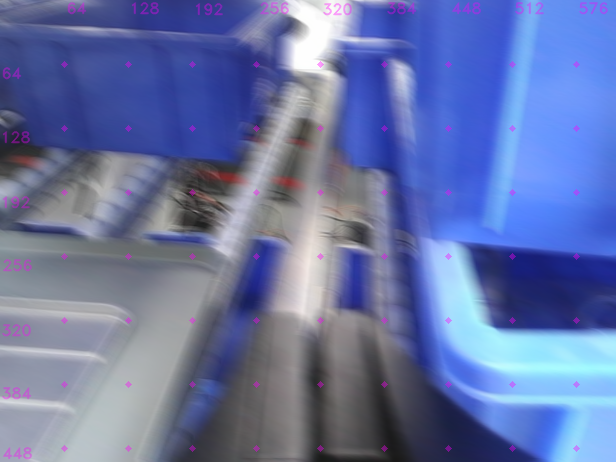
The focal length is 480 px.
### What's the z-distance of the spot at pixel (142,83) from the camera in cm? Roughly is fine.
~61 centimeters.

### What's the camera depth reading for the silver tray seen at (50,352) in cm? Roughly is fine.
~35 centimeters.

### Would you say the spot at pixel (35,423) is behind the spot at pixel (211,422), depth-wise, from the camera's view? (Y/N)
Y.

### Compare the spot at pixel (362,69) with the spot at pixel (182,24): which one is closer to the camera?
The spot at pixel (362,69).

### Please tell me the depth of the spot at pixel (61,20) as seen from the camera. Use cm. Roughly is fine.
~72 centimeters.

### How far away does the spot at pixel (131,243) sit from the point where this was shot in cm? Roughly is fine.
~46 centimeters.

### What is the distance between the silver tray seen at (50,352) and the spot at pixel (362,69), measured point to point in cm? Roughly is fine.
~42 centimeters.

